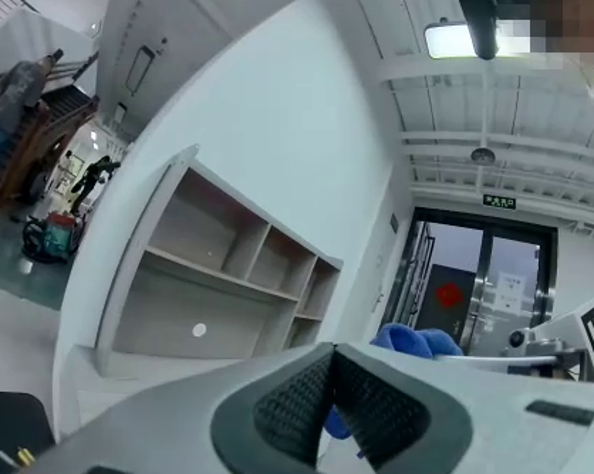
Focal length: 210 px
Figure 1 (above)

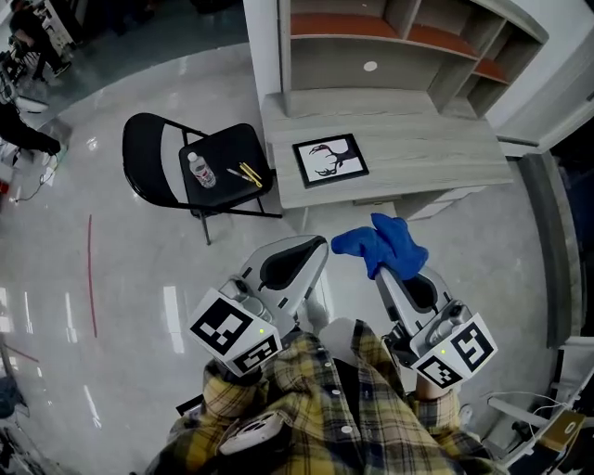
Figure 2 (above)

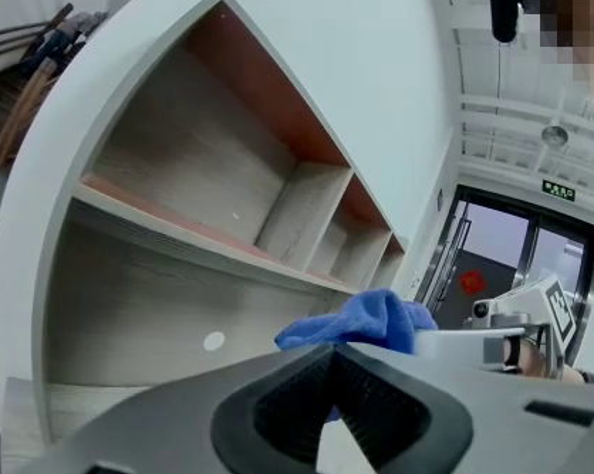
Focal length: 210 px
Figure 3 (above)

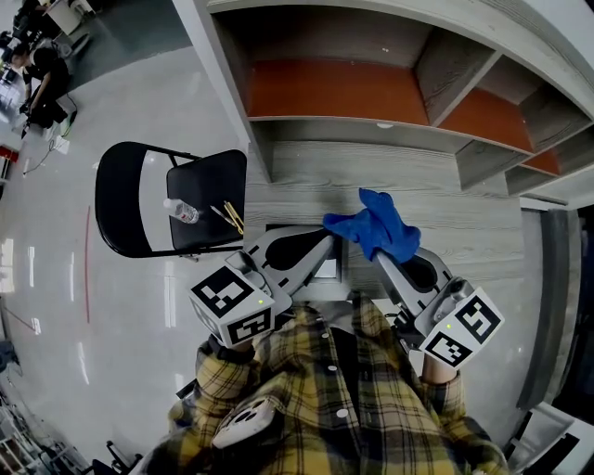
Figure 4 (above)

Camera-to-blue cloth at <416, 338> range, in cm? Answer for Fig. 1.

Roughly 11.6 cm.

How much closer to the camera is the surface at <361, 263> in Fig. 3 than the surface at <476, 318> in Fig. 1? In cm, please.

126.8 cm.

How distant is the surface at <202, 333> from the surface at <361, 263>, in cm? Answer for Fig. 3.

Roughly 45.4 cm.

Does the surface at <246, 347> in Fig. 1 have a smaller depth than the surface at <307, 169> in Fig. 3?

Nope.

